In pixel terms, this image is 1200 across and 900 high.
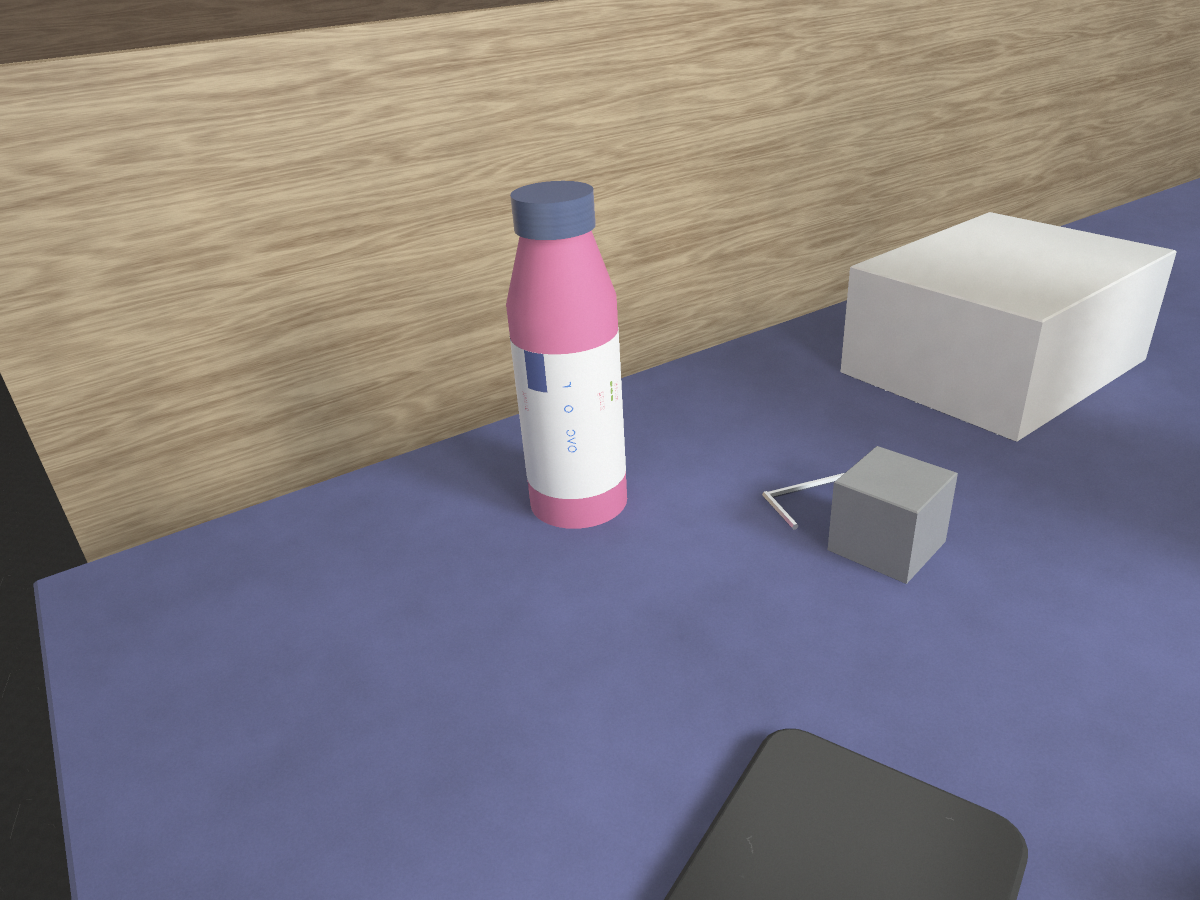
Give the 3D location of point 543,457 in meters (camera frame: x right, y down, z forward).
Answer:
(-0.023, 0.003, 0.352)

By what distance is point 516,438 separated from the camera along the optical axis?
1.423 feet

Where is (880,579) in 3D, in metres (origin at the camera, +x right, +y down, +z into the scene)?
(0.105, 0.048, 0.327)

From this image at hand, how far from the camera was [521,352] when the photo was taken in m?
0.332

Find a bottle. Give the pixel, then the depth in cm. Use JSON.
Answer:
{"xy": [566, 358], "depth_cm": 32.6}

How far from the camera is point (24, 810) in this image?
110.5cm

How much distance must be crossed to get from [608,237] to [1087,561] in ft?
1.914

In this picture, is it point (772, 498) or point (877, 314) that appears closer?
point (772, 498)

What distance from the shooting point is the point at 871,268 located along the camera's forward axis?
1.431ft

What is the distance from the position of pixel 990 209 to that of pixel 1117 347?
78.7 centimetres

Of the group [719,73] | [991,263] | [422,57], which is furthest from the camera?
[719,73]

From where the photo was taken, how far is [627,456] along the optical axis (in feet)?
1.354

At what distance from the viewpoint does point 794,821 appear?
0.766 feet

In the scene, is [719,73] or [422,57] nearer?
[422,57]

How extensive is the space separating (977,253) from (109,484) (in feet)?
2.053

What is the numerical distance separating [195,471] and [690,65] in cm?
55.9

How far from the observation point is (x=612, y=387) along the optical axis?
0.343 meters

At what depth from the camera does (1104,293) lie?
0.399 metres
